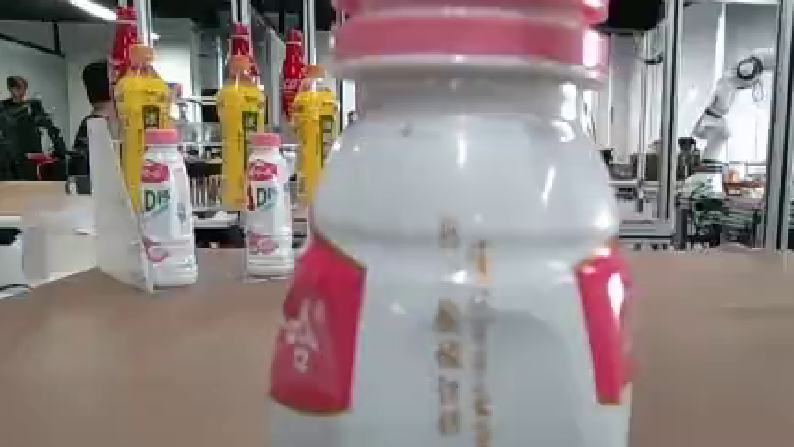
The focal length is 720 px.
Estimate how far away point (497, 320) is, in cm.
9.4
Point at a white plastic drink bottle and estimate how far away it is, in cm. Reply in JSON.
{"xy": [449, 372], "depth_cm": 9.4}
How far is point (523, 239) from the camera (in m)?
0.097
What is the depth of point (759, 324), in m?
0.757
